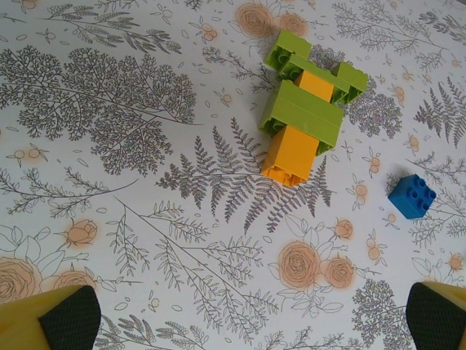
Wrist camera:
Along the tool axis, the blue brick sits beyond the tool tip by 0.201 metres.
To grasp the blue brick, the jaws have to slide right.
